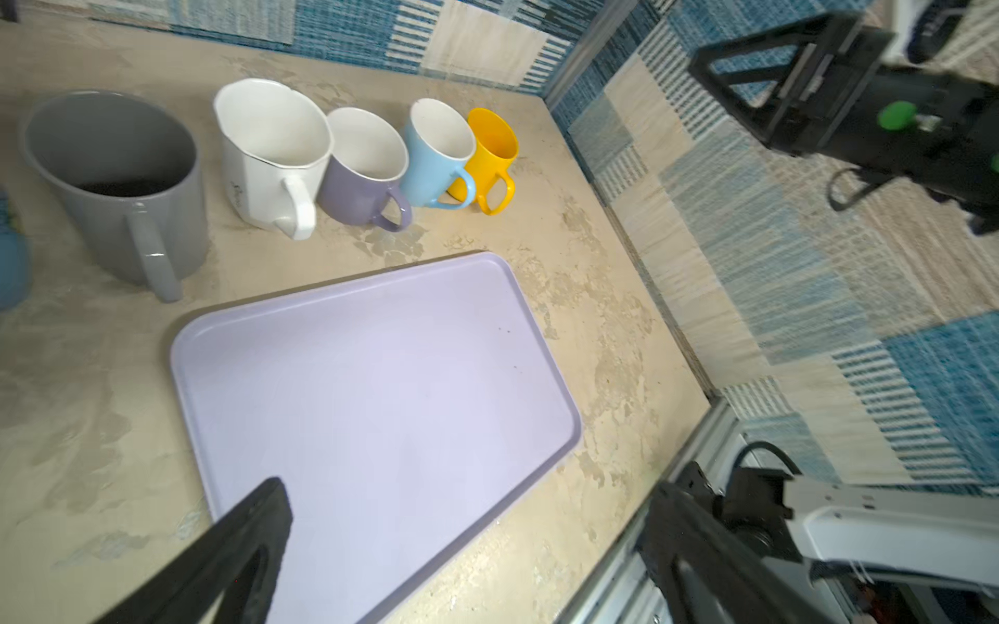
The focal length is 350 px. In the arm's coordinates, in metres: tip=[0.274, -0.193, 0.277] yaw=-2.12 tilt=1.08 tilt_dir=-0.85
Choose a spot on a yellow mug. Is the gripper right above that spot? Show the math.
Yellow mug: at (484, 165)
Going straight down, the gripper lands at: (320, 520)
Gap right in the picture: about 0.110 m
Gap up in the picture: about 0.371 m
Picture right, in the arm's axes = (cos(yaw), sin(yaw)) = (cos(-2.12), sin(-2.12)) = (-0.522, -0.853)
Picture up, in the arm's axes = (-sin(yaw), cos(yaw)) = (0.853, -0.522)
Move = gap right * picture right + gap up * picture up = 0.110 * (-0.522, -0.853) + 0.371 * (0.853, -0.522) = (0.259, -0.287) m
Target = tip + move = (0.274, -0.193) + (0.259, -0.287) = (0.533, -0.480) m
Distance to move = sqrt(0.259^2 + (-0.287)^2) = 0.387 m
Lined up (within 0.02 m)? 0.387 >= 0.02, so no
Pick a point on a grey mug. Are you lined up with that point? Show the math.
Grey mug: at (105, 146)
Going straight down, the gripper lands at: (320, 520)
Gap right in the picture: about -0.196 m
Gap up in the picture: about 0.207 m
Picture right, in the arm's axes = (cos(yaw), sin(yaw)) = (cos(-2.12), sin(-2.12)) = (-0.522, -0.853)
Picture up, in the arm's axes = (-sin(yaw), cos(yaw)) = (0.853, -0.522)
Move = gap right * picture right + gap up * picture up = -0.196 * (-0.522, -0.853) + 0.207 * (0.853, -0.522) = (0.279, 0.059) m
Target = tip + move = (0.274, -0.193) + (0.279, 0.059) = (0.553, -0.134) m
Distance to move = sqrt(0.279^2 + 0.059^2) = 0.285 m
Lined up (within 0.02 m)? 0.285 >= 0.02, so no
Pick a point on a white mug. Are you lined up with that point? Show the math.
White mug: at (276, 131)
Going straight down, the gripper lands at: (320, 520)
Gap right in the picture: about -0.110 m
Gap up in the picture: about 0.287 m
Picture right, in the arm's axes = (cos(yaw), sin(yaw)) = (cos(-2.12), sin(-2.12)) = (-0.522, -0.853)
Picture up, in the arm's axes = (-sin(yaw), cos(yaw)) = (0.853, -0.522)
Move = gap right * picture right + gap up * picture up = -0.110 * (-0.522, -0.853) + 0.287 * (0.853, -0.522) = (0.302, -0.056) m
Target = tip + move = (0.274, -0.193) + (0.302, -0.056) = (0.576, -0.249) m
Distance to move = sqrt(0.302^2 + (-0.056)^2) = 0.307 m
Lined up (within 0.02 m)? 0.307 >= 0.02, so no
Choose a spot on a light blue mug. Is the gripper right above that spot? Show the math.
Light blue mug: at (449, 139)
Going straight down, the gripper lands at: (320, 520)
Gap right in the picture: about 0.059 m
Gap up in the picture: about 0.388 m
Picture right, in the arm's axes = (cos(yaw), sin(yaw)) = (cos(-2.12), sin(-2.12)) = (-0.522, -0.853)
Picture up, in the arm's axes = (-sin(yaw), cos(yaw)) = (0.853, -0.522)
Move = gap right * picture right + gap up * picture up = 0.059 * (-0.522, -0.853) + 0.388 * (0.853, -0.522) = (0.300, -0.253) m
Target = tip + move = (0.274, -0.193) + (0.300, -0.253) = (0.574, -0.446) m
Distance to move = sqrt(0.300^2 + (-0.253)^2) = 0.392 m
Lined up (within 0.02 m)? 0.392 >= 0.02, so no
